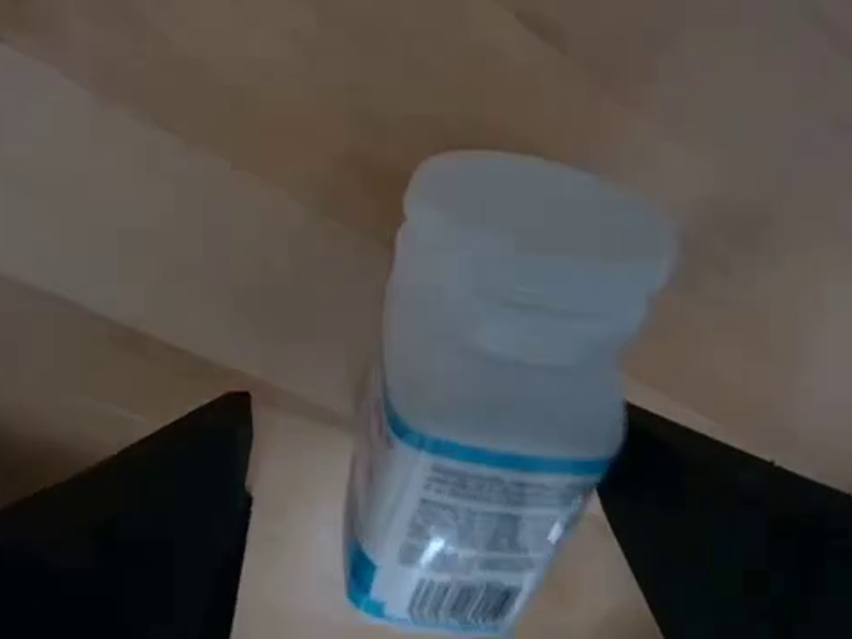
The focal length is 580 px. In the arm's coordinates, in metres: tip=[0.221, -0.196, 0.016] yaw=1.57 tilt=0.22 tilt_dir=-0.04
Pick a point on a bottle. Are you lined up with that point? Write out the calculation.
Bottle: at (533, 267)
Going straight down, the gripper lands at: (429, 425)
Offset right in the picture ~ 0.013 m
Offset up in the picture ~ 0.037 m
Picture right, in the arm's axes = (cos(yaw), sin(yaw)) = (cos(1.57), sin(1.57)) = (0.001, 1.000)
Picture up, in the arm's axes = (-sin(yaw), cos(yaw)) = (-1.000, 0.001)
Move = offset right * picture right + offset up * picture up = 0.013 * (0.001, 1.000) + 0.037 * (-1.000, 0.001) = (-0.037, 0.013) m
Target = tip + move = (0.221, -0.196) + (-0.037, 0.013) = (0.184, -0.183) m
Length of the move = sqrt((-0.037)**2 + 0.013**2) = 0.039 m
Lined up (within 0.02 m)? 0.039 >= 0.02, so no
